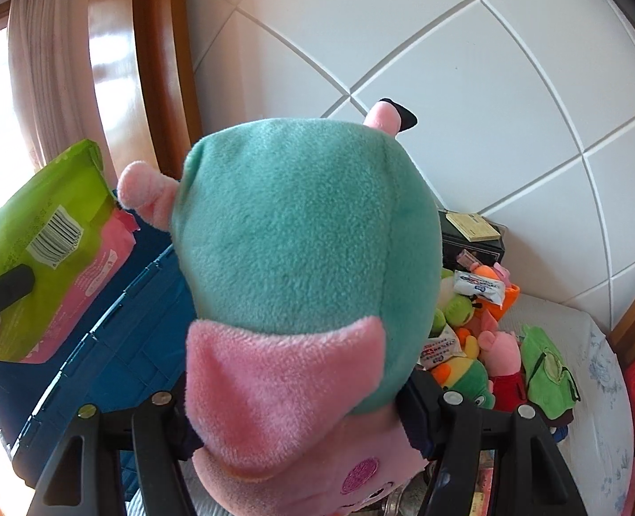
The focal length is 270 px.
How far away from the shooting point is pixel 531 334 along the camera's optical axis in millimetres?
397

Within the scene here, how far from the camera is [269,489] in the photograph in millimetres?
60

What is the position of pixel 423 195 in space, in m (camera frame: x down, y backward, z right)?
(-0.018, -0.074, 0.031)

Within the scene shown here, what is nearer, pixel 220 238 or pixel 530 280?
pixel 220 238

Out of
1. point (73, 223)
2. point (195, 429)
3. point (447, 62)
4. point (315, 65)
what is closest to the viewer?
point (195, 429)

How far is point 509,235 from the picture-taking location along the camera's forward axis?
595 millimetres

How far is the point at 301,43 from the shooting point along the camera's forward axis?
1.676 feet

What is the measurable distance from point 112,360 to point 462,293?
53.2 cm

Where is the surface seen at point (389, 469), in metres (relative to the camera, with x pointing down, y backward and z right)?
(0.086, -0.085, 0.031)

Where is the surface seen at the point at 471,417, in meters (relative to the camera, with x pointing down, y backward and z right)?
(0.047, -0.062, 0.047)

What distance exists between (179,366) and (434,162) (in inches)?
25.73

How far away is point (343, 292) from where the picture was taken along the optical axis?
0.06 meters

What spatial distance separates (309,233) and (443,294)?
0.48 m

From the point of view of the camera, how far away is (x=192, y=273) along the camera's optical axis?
73 millimetres

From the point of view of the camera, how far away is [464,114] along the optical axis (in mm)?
486

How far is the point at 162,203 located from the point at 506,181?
0.69 metres

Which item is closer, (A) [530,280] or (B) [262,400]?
(B) [262,400]

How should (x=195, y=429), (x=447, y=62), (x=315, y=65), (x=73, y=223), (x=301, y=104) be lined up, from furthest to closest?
(x=301, y=104) > (x=315, y=65) > (x=447, y=62) > (x=73, y=223) > (x=195, y=429)

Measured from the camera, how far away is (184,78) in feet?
1.86

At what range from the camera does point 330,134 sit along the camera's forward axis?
2.93 inches

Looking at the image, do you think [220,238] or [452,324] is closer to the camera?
[220,238]

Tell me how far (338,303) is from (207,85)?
857 millimetres
